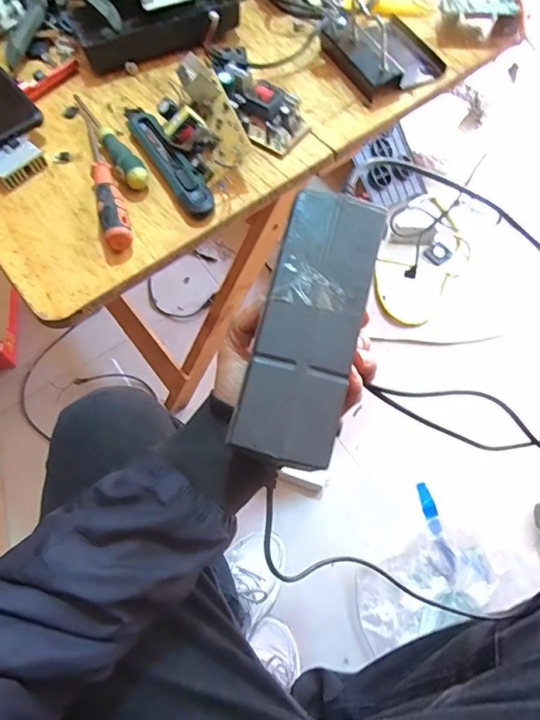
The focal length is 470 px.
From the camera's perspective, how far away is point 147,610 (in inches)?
12.66

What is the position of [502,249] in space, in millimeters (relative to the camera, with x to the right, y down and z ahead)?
(533, -251, 1094)

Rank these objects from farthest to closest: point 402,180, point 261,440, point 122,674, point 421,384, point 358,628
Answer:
point 402,180, point 421,384, point 358,628, point 122,674, point 261,440

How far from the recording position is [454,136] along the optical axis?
122.3 centimetres

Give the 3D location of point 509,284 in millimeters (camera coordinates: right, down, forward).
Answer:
(537, -169, 1067)

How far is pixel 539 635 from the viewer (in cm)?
43.5

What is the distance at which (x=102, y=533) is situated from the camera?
12.49 inches

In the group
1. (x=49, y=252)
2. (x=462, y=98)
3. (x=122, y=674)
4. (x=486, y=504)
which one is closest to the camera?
(x=122, y=674)

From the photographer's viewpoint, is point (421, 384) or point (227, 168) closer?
point (227, 168)

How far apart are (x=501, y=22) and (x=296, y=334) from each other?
0.515 metres

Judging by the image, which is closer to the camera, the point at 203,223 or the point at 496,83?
the point at 203,223

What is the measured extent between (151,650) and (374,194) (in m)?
1.006

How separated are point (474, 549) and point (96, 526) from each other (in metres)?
0.706

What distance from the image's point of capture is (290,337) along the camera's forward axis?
0.290 metres

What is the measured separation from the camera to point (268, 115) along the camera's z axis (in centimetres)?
48.8

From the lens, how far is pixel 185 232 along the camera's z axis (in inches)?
17.44

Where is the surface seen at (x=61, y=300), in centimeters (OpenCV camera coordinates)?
(-18.3, -5.2, 41.1)

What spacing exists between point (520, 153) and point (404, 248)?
44.2 centimetres

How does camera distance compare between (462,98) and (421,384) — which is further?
(462,98)

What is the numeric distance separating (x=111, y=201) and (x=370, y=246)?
0.246 meters

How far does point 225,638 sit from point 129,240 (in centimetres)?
35.5

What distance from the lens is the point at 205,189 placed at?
456mm

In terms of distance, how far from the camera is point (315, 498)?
2.806ft
